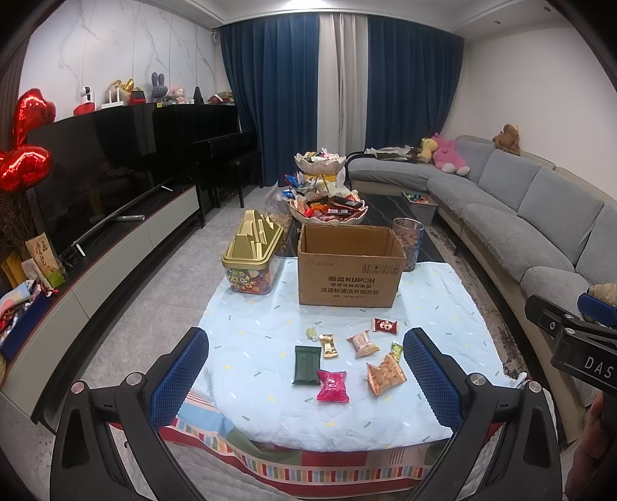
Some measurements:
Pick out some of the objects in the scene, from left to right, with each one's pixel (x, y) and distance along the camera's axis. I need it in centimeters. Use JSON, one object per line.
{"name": "pink plush toy", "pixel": [178, 93], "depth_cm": 152.5}
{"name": "candy jar with gold lid", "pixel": [252, 263], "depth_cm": 55.4}
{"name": "dark green packet", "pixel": [307, 358], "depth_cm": 43.8}
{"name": "gold candy wrapper", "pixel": [327, 340], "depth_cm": 47.6}
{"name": "red candy packet", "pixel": [333, 389], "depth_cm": 36.3}
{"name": "cardboard box", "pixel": [358, 266], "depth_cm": 49.2}
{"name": "gold candy wrapper", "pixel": [361, 342], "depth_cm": 44.7}
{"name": "red candy packet", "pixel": [388, 326], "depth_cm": 48.9}
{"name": "gold candy wrapper", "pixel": [389, 374], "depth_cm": 37.1}
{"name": "gold candy wrapper", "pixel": [396, 351], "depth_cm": 43.5}
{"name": "clear plastic jar", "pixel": [410, 232], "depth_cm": 62.0}
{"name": "pink plush toy", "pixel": [442, 142], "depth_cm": 221.1}
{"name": "pink plush toy", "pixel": [447, 159], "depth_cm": 202.7}

